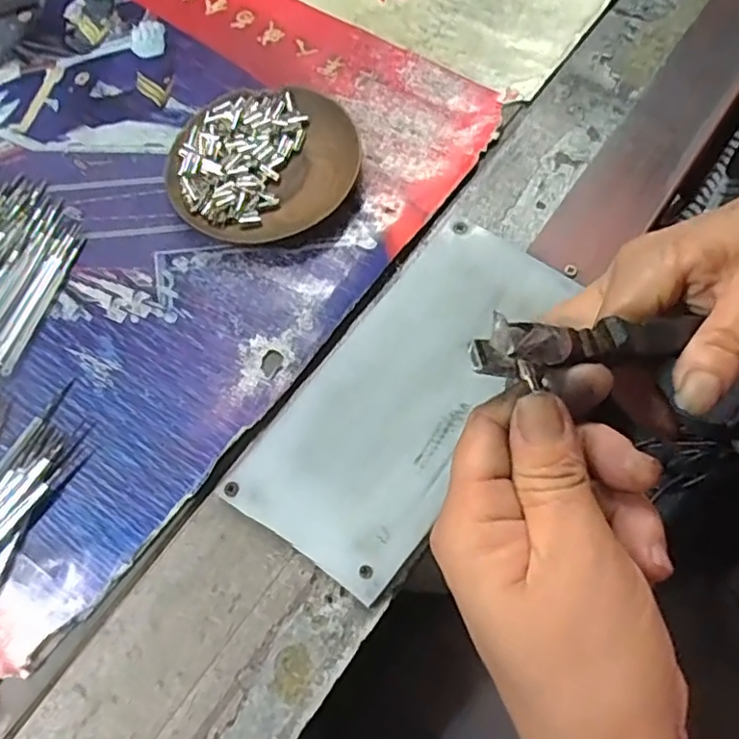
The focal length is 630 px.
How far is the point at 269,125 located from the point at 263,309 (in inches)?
4.84

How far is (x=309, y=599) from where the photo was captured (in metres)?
0.297

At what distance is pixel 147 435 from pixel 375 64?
280 mm

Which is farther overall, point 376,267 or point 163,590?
point 376,267

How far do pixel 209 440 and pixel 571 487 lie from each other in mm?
198

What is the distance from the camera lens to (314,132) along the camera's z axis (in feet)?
1.288

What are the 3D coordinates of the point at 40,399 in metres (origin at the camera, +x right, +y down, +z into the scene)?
(-0.179, 0.017, 0.346)

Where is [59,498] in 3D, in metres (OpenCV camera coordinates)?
(-0.157, 0.066, 0.322)

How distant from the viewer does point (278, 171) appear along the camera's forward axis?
38.5 centimetres

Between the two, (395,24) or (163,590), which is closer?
(163,590)

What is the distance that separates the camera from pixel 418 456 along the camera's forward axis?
1.022ft

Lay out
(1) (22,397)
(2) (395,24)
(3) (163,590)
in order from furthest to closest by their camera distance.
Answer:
(2) (395,24) → (1) (22,397) → (3) (163,590)

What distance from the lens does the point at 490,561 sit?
0.186 m

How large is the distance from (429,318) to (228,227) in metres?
0.128

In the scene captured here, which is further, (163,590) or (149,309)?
(149,309)

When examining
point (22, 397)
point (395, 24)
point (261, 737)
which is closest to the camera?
point (261, 737)

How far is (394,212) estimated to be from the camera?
1.225 feet

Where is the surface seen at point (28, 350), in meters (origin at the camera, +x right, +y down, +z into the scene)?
(-0.192, -0.011, 0.357)

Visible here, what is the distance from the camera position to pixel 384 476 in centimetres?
30.9

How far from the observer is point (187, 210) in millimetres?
369

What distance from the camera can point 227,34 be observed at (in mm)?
442

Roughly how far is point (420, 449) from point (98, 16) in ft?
1.287

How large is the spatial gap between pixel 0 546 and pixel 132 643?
82 mm
